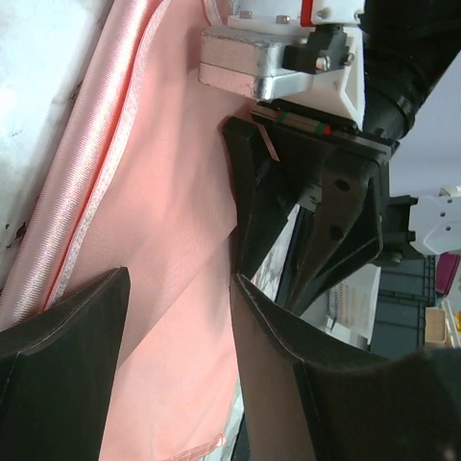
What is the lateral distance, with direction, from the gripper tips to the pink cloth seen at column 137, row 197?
0.013 m to the left

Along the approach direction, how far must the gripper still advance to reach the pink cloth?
0.030 m

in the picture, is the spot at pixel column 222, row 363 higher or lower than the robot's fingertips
lower

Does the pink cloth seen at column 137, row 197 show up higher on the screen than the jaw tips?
yes

